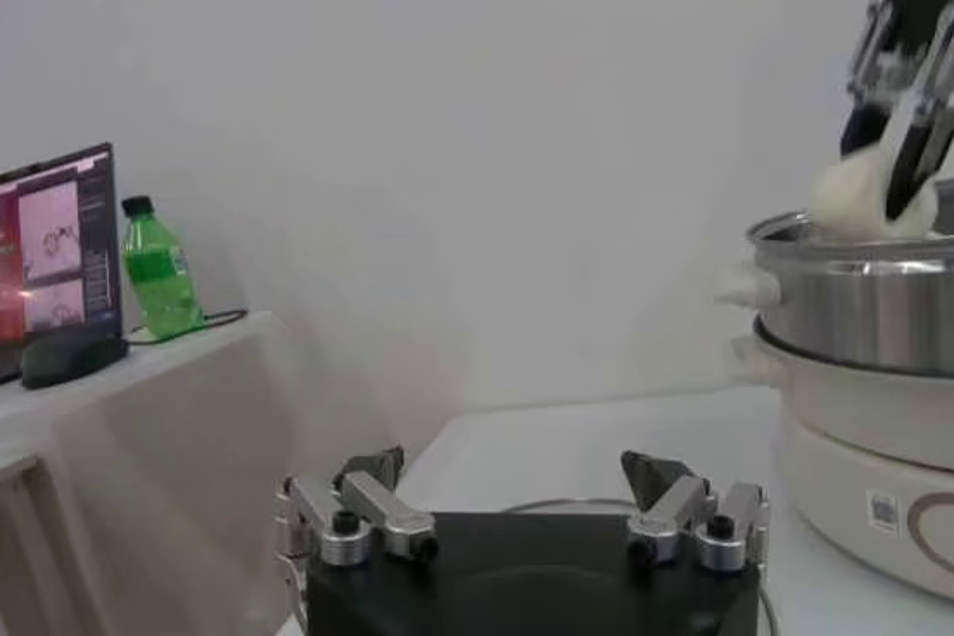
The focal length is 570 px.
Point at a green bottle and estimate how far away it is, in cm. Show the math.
Location: (161, 268)
Edges: (127, 276), (184, 257)
Apparent span = sqrt((184 - 127)^2 + (276 - 257)^2) = 60 px
Real span: about 6.7 cm
Depth = focal length * real span / apparent span = 570 * 6.7 / 60 = 63.6 cm
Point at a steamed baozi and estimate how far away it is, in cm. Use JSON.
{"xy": [856, 196], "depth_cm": 35.1}
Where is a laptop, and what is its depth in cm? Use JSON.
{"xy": [26, 241], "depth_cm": 80.1}
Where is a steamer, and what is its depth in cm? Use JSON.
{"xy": [908, 311], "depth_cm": 30.0}
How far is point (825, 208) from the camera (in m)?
0.36
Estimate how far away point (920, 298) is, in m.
0.29
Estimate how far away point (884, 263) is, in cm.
30.4
